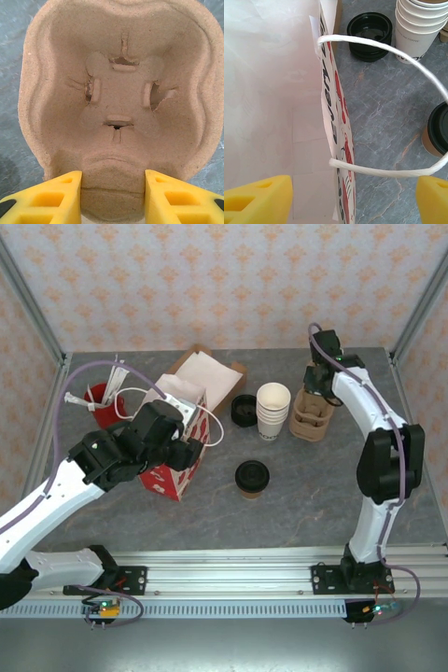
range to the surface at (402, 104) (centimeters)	38
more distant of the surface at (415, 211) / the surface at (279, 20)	surface at (415, 211)
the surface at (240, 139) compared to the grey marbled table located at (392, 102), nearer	surface at (240, 139)
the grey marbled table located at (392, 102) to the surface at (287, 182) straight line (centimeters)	33
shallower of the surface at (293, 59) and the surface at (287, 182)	surface at (287, 182)
